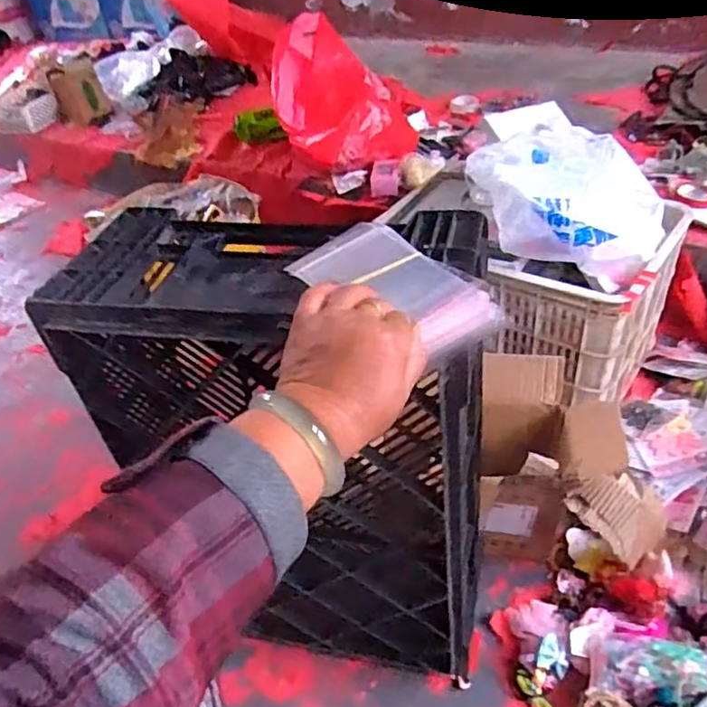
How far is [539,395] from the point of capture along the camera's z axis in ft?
3.20

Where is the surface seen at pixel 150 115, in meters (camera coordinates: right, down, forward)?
(-0.680, -0.798, 2.103)

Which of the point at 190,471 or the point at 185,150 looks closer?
the point at 190,471

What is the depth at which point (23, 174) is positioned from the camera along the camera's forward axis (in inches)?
88.12

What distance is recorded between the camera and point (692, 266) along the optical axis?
4.171 ft

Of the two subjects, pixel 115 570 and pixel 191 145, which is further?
pixel 191 145

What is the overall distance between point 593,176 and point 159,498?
96.9 centimetres

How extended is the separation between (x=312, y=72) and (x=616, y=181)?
80.3 cm

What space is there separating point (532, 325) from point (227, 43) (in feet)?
5.40

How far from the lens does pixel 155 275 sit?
580 mm

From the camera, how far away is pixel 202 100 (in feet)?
7.04

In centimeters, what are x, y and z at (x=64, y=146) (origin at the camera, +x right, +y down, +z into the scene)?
(-94.6, -67.9, 205.3)

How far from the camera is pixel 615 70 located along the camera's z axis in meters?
2.25

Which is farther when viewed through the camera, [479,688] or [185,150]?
[185,150]

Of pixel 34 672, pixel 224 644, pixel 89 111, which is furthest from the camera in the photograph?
pixel 89 111

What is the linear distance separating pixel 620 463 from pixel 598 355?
0.28m

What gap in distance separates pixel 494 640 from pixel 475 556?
134mm

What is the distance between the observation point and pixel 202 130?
78.87 inches

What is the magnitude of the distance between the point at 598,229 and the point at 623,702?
0.67 meters

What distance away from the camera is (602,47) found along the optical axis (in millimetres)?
2243

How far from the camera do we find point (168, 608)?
0.28 meters

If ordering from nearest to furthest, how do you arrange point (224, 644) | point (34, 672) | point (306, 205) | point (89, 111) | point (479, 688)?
point (34, 672) < point (224, 644) < point (479, 688) < point (306, 205) < point (89, 111)

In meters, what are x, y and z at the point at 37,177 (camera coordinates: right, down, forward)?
(-1.141, -0.635, 2.264)
